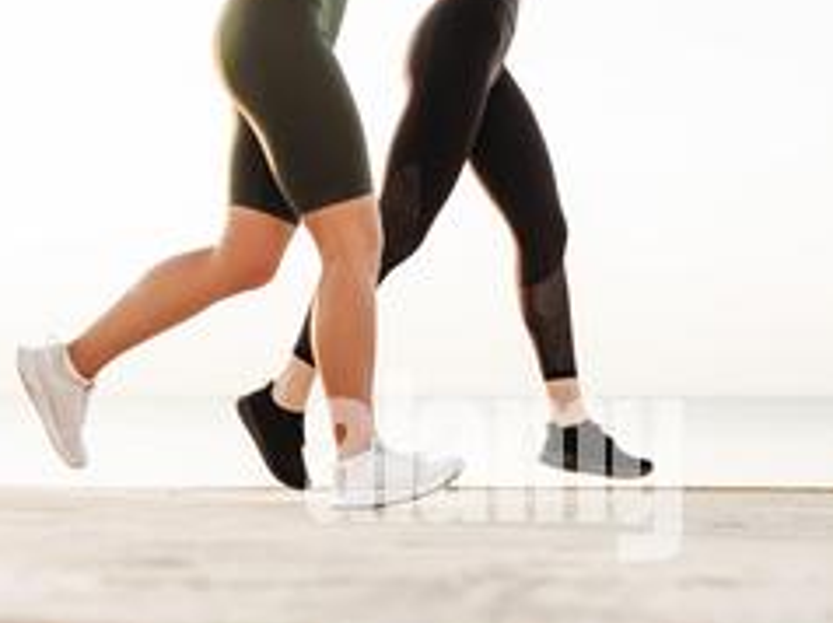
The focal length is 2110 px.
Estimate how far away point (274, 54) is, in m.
4.059
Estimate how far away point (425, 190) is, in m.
4.411
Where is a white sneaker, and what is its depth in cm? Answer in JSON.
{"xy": [390, 477], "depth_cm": 416.4}
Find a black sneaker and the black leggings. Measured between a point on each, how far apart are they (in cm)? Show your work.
Black sneaker: pixel (278, 435), depth ~ 452.5 cm
Black leggings: pixel (484, 141), depth ~ 463.2 cm
Offset across the image ~ 78.4 cm
Depth offset = 463.2 - 452.5 = 10.7 cm
Total distance = sqrt(offset across the image**2 + depth offset**2) = sqrt(78.4**2 + 10.7**2) = 79.1 cm
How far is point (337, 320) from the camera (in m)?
4.116
